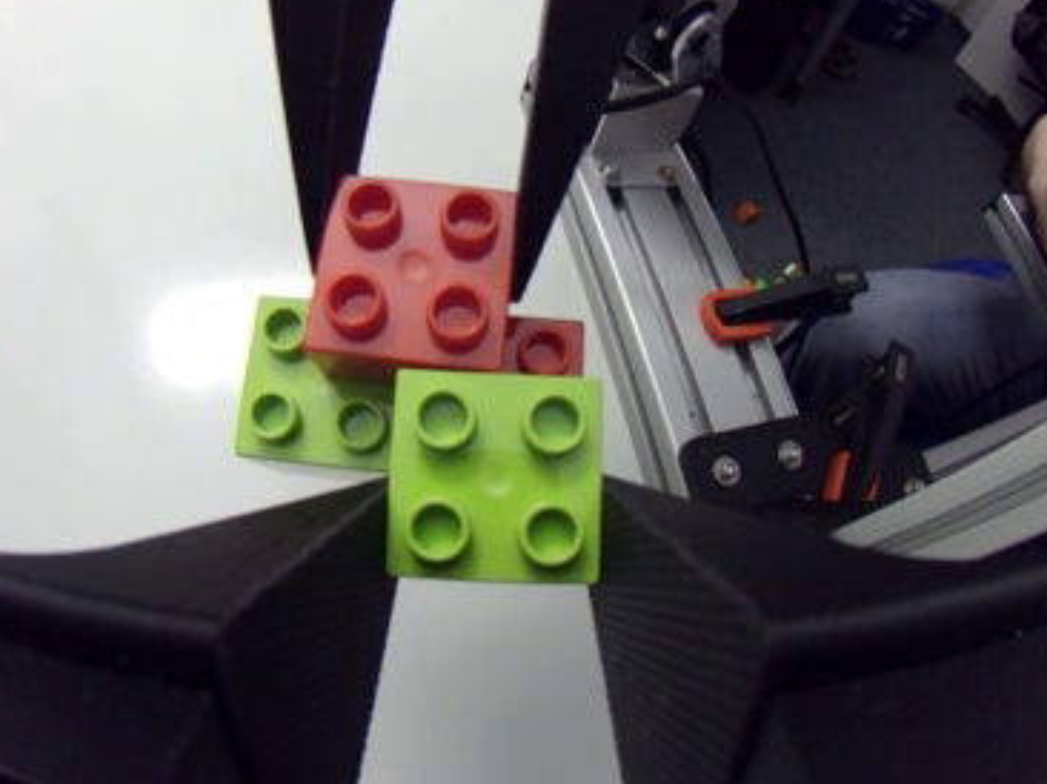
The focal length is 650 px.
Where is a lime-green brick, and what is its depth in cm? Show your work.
Position in the image: (496, 433)
Edge pixels: (390, 472), (598, 482)
Apparent span = √((598 − 390)² + (482 − 472)²) = 208 px
Actual span ≈ 3.1 cm
Depth = focal length × actual span ÷ apparent span = 650 × 3.1 ÷ 208 = 9.7 cm
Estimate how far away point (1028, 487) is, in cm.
13.3
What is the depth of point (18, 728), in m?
0.03
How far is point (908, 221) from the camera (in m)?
1.59
